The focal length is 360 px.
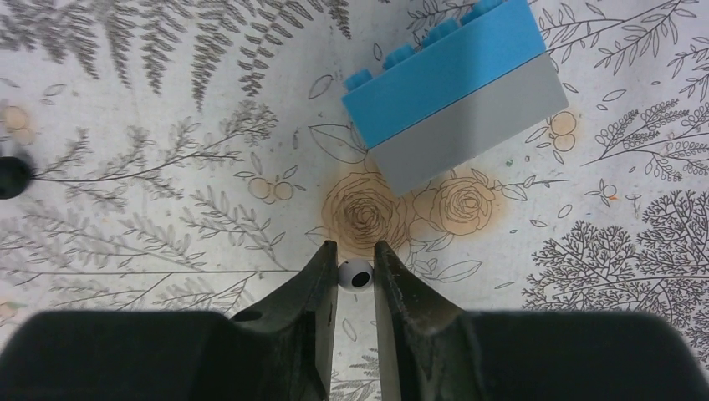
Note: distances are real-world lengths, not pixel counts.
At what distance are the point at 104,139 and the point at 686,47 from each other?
23.8cm

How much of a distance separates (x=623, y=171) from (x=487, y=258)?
0.067m

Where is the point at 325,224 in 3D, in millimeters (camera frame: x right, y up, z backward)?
(-14, -9, -160)

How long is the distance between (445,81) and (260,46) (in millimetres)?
75

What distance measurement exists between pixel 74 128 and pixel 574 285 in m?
0.231

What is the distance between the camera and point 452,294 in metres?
0.167

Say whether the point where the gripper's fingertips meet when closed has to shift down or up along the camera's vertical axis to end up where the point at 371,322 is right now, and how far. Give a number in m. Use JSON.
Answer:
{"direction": "down", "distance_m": 0.038}

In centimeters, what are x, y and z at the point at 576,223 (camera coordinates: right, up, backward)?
(9.6, -0.8, -15.8)

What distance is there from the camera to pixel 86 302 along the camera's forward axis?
6.74 inches

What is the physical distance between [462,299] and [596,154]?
0.278 ft

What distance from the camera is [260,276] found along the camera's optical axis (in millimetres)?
166

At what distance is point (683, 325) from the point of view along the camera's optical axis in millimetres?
169

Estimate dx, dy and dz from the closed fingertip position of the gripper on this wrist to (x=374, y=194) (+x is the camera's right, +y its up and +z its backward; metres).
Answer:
(0.008, 0.023, -0.007)

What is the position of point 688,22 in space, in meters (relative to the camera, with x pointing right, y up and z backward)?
(0.127, 0.070, -0.138)

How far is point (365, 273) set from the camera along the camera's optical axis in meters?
0.158

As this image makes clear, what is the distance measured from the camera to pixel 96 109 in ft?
0.488

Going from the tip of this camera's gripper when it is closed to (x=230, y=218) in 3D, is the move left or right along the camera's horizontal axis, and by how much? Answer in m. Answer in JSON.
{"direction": "left", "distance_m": 0.056}

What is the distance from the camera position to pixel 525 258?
162 mm

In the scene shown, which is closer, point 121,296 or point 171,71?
point 171,71

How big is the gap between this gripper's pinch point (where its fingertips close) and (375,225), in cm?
1.6

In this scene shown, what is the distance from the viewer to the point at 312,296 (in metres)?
0.088

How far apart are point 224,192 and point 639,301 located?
0.642 ft

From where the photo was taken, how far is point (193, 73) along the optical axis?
5.70 inches
